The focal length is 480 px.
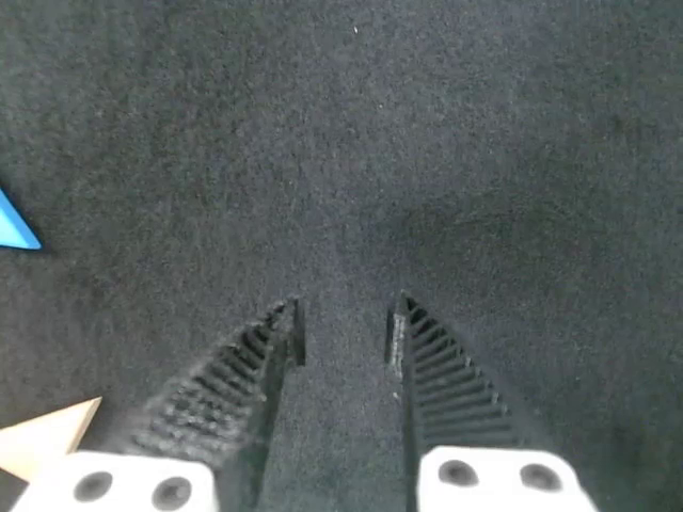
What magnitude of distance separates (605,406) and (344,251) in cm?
10.7

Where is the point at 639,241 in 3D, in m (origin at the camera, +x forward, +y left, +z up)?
(0.171, -0.107, 0.003)

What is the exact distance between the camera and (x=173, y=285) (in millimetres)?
171

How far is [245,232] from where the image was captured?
0.171m

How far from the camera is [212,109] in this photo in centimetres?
17.1

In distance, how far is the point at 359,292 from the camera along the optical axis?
0.171 meters

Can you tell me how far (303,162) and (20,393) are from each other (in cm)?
12.8

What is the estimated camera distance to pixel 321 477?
0.560 feet

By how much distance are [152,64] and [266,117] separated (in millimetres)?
44

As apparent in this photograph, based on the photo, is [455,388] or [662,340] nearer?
[455,388]

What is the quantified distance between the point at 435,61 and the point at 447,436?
0.132 meters

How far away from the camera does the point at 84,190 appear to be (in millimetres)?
171

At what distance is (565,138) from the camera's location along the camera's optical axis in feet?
0.562

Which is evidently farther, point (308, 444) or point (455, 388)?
point (308, 444)

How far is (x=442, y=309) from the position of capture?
171 mm

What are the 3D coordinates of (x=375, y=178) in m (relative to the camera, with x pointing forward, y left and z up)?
(0.171, -0.014, 0.025)

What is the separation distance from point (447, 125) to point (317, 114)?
0.046m

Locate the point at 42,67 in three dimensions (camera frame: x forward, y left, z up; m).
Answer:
(0.171, 0.103, 0.064)

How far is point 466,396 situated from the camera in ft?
0.310

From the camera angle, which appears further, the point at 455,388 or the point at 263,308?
the point at 263,308

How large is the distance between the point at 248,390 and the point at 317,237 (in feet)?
0.271
